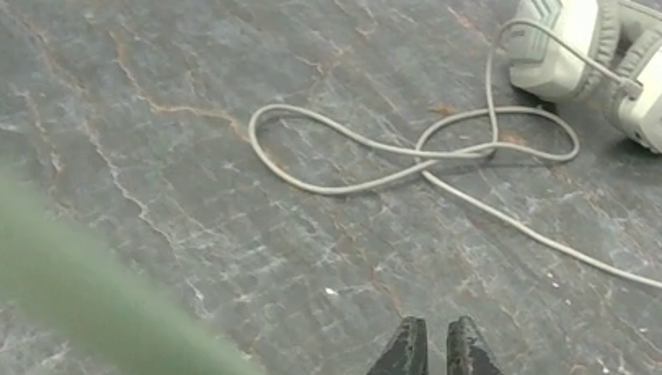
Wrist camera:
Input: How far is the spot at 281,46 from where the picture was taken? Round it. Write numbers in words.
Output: Fifty-four centimetres.
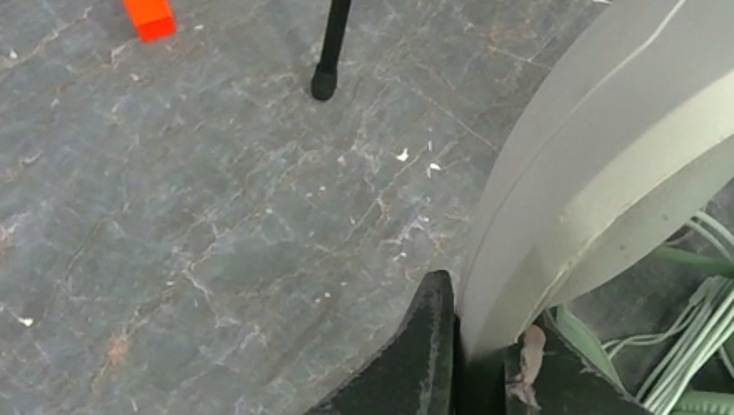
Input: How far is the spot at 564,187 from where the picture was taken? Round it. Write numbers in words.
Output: Nine centimetres.
